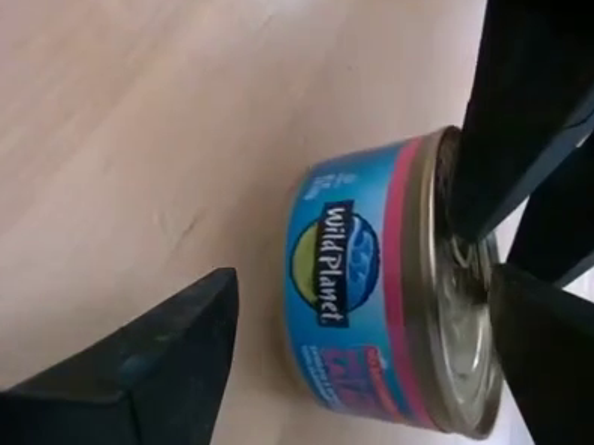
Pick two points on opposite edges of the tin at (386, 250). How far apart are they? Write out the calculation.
Actual size ≈ 7.8 cm
Edges: (380, 148), (398, 422)
Apparent size = √((398 − 380)² + (422 − 148)²) = 275 px
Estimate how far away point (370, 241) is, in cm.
12.9
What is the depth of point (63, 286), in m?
0.113
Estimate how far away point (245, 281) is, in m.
0.150
